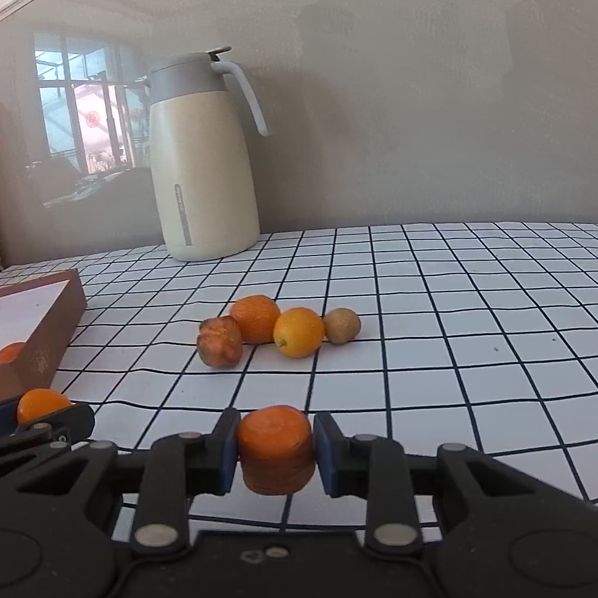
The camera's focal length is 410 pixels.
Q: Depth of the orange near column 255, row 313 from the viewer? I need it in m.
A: roughly 0.295 m
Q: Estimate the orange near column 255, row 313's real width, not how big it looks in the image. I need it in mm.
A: roughly 32 mm
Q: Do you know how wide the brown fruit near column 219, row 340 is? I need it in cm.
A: roughly 3.1 cm
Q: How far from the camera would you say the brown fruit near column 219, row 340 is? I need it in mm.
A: roughly 271 mm
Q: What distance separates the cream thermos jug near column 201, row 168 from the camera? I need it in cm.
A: roughly 46.4 cm
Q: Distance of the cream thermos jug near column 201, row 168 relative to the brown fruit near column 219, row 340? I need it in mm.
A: roughly 284 mm
